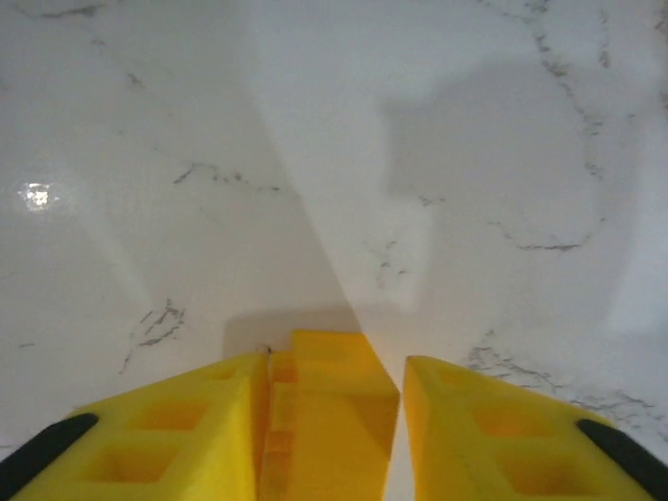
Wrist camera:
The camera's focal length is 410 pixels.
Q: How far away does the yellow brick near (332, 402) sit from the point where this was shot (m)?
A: I'd say 0.08 m.
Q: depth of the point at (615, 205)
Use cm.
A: It's 11 cm away.
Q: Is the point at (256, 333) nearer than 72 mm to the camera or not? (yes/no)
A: no
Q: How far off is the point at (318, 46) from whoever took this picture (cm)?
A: Around 9 cm.
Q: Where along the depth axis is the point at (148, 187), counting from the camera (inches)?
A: It's roughly 4 in from the lens.
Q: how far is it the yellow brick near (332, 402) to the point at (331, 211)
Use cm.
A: About 4 cm.
